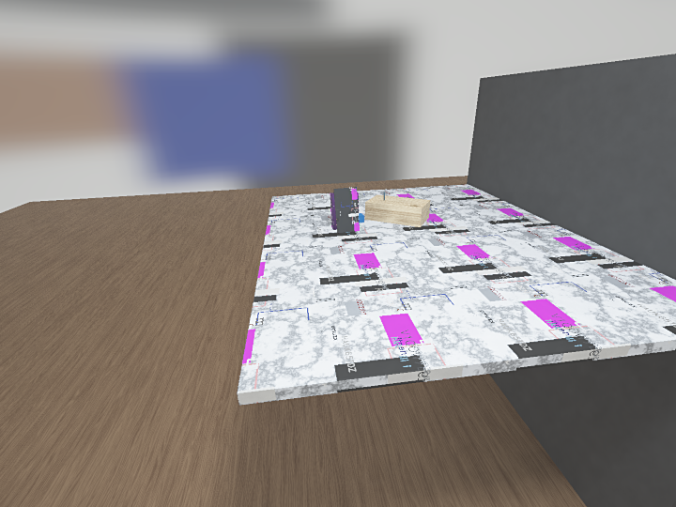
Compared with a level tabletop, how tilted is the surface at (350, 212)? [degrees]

About 75°.

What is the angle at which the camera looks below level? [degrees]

About 24°.

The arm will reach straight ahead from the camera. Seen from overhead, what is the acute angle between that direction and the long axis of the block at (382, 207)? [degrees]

About 61°.

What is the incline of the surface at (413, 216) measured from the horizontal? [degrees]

About 90°.

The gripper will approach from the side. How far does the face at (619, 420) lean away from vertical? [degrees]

About 0°.

